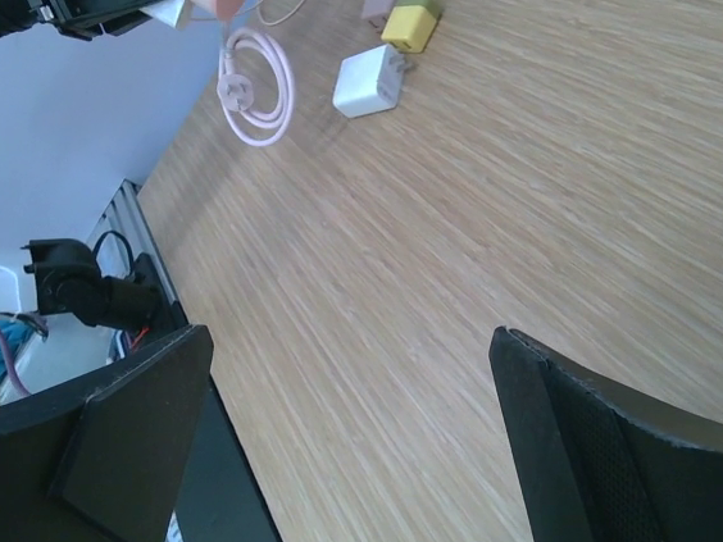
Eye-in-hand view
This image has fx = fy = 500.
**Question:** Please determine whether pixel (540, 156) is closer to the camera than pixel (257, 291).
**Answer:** yes

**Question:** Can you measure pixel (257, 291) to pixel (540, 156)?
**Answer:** Approximately 30.5 cm.

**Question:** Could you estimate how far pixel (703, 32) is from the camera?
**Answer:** Its depth is about 31.1 cm.

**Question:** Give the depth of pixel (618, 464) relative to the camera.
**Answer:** About 8.2 cm from the camera.

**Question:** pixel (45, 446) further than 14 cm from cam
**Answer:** no

